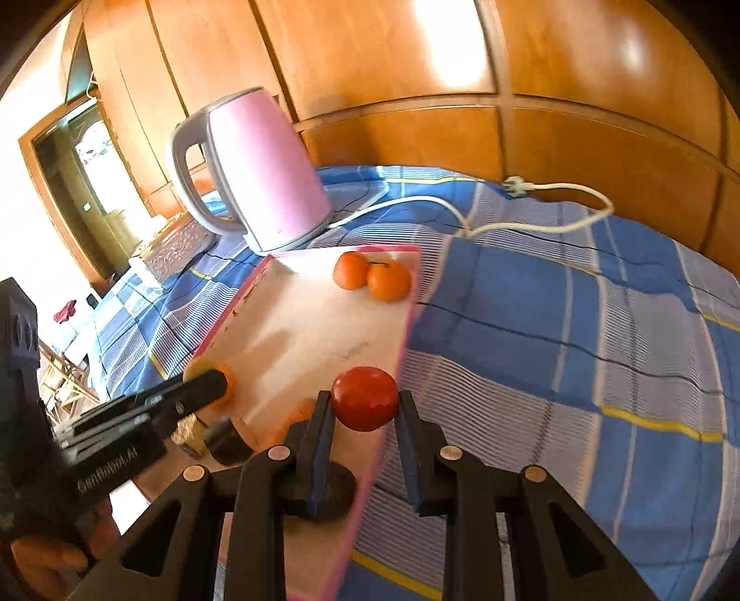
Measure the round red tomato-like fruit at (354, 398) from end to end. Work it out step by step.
True span ≈ 2.7 cm
Edge pixels: (331, 398), (397, 398)
Span in the image = 397 − 331 = 66 px
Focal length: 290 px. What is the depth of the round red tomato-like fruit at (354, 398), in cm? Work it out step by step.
Depth = focal length × true span / span in the image = 290 × 2.7 / 66 = 11.9 cm
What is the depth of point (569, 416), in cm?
15.4
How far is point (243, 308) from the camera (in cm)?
29.4
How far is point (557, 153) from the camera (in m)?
0.278
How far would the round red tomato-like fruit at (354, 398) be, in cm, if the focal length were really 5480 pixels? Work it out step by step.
Depth = focal length × true span / span in the image = 5480 × 2.7 / 66 = 224.2 cm
